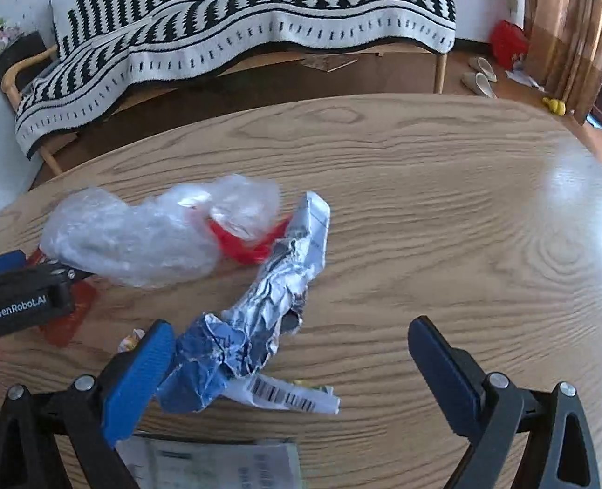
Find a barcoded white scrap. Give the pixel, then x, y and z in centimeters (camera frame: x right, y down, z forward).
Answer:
(290, 397), at (-0.4, 6.4, 10.8)

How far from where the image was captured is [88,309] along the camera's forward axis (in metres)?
0.152

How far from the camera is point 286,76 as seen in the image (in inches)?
47.74

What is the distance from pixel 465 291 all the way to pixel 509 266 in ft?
0.133

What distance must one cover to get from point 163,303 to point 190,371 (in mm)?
68

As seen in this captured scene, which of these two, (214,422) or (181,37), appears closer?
(214,422)

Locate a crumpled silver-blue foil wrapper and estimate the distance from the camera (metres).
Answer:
(263, 306), 0.114 metres

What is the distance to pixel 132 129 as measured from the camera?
1120 mm

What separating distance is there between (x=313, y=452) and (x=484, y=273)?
13.4cm

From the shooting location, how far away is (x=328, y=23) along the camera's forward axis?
2.053ft

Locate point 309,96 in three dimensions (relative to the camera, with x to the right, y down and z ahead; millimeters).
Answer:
(38, -619, 1084)

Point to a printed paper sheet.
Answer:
[221,487]

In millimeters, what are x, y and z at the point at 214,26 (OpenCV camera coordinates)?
(-232, -596, 587)

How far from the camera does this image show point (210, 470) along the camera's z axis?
90 millimetres

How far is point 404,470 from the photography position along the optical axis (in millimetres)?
94

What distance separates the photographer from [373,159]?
0.652ft

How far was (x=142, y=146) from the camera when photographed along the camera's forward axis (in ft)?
0.800

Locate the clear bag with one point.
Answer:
(141, 236)

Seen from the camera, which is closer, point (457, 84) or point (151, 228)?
point (151, 228)

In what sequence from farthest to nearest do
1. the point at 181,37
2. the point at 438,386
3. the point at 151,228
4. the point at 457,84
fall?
the point at 457,84
the point at 181,37
the point at 151,228
the point at 438,386

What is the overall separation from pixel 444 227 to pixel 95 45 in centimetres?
115.4
